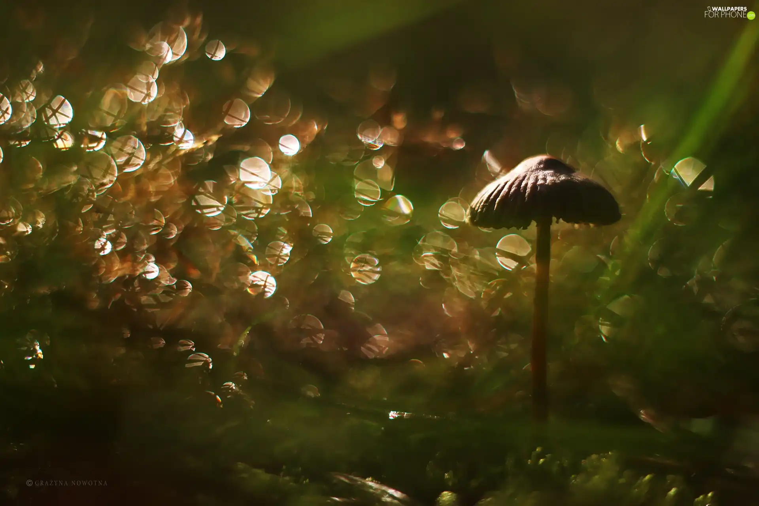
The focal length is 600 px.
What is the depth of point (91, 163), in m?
0.093
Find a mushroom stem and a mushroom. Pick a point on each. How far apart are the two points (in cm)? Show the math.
Mushroom stem: at (541, 321), depth ≈ 8.7 cm
Mushroom: at (542, 205), depth ≈ 8.3 cm
Difference across the image ≈ 1.7 cm
Depth difference = 8.7 - 8.3 = 0.4 cm
Total distance = √(difference across the image² + depth difference²) = √(1.7² + 0.4²) = 1.7 cm
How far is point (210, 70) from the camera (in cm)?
11.1
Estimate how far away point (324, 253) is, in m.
0.111
